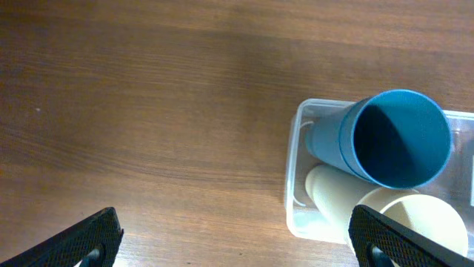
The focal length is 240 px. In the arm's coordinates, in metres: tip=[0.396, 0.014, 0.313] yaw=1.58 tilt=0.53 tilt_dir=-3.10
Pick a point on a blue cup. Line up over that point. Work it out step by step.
Blue cup: pixel (384, 139)
Spot straight below the gripper: (240, 166)
Offset right in the picture: about 0.178 m
Offset up in the picture: about 0.042 m
Picture right, in the arm's axes = (cos(yaw), sin(yaw)) = (cos(1.58), sin(1.58)) = (-0.009, 1.000)
Picture up, in the arm's axes = (-sin(yaw), cos(yaw)) = (-1.000, -0.009)
Move = offset right * picture right + offset up * picture up = 0.178 * (-0.009, 1.000) + 0.042 * (-1.000, -0.009) = (-0.044, 0.178) m
New position = tip + move = (0.396, 0.014) + (-0.044, 0.178) = (0.352, 0.192) m
Distance to move = sqrt((-0.044)^2 + 0.178^2) = 0.183 m
Lined up before moving (within 0.02 m)? 0.183 >= 0.02, so no
